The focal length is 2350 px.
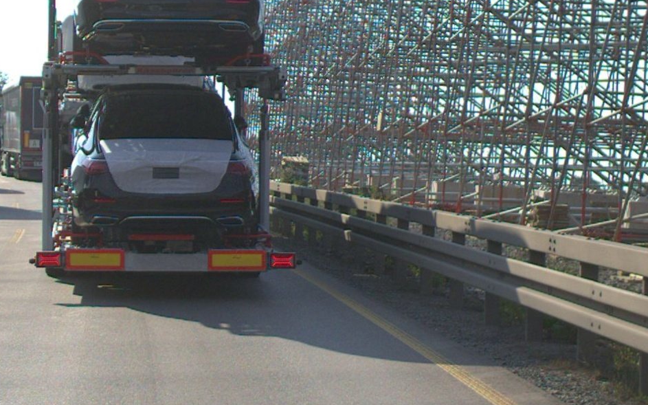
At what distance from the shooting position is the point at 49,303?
71.9ft

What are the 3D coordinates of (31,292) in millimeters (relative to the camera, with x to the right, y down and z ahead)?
(-2957, 906, 23781)

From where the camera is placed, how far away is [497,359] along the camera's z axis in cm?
1692

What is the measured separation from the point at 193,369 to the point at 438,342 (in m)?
2.99

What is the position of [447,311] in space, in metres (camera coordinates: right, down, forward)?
(1.14, 1.00, 21.83)

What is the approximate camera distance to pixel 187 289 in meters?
24.5

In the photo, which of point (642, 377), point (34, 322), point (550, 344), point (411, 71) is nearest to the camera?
point (642, 377)

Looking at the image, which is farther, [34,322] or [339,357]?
[34,322]

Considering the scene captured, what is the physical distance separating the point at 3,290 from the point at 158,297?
1612mm

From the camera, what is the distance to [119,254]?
73.4ft

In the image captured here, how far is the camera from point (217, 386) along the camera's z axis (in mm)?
15013

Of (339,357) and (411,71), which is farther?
(411,71)

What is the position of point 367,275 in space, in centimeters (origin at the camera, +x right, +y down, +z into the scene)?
(51, 85, 2762)

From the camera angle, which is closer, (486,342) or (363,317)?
(486,342)

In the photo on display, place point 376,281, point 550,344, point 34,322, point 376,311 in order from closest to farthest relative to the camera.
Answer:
point 550,344 → point 34,322 → point 376,311 → point 376,281

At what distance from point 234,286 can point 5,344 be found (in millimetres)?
7687

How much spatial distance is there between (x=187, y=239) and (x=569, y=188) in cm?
2046

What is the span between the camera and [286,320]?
20.5 m

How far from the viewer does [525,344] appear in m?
18.2

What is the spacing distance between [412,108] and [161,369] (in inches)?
1871

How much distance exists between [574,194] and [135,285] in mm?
21581

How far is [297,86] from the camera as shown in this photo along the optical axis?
80.0 feet

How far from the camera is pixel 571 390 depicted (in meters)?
14.8
